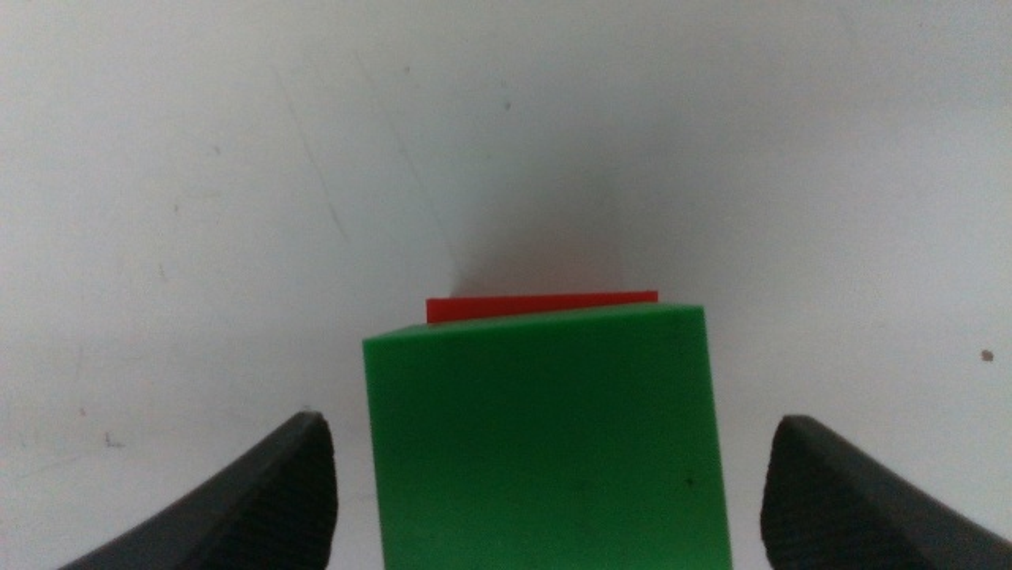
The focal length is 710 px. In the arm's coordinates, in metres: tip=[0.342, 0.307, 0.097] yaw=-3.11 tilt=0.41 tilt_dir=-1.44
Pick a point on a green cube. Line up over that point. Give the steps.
Green cube: at (546, 436)
Where the gripper would land: (546, 474)
Offset right in the image ≈ 0.000 m
Offset up in the image ≈ 0.007 m
Image right, in the arm's axes = (cos(yaw), sin(yaw)) = (cos(-3.11), sin(-3.11)) = (-1.000, -0.032)
Image up, in the arm's axes = (-sin(yaw), cos(yaw)) = (0.032, -1.000)
Move = offset right × image right + offset up × image up = 0.000 × (-1.000, -0.032) + 0.007 × (0.032, -1.000) = (0.000, -0.007) m
New position = tip + move = (0.342, 0.307) + (0.000, -0.007) = (0.342, 0.300) m
Distance to move = √(0.000² + (-0.007)²) = 0.007 m
Lined up to begin with (within 0.02 m)? 0.007 < 0.02, so yes
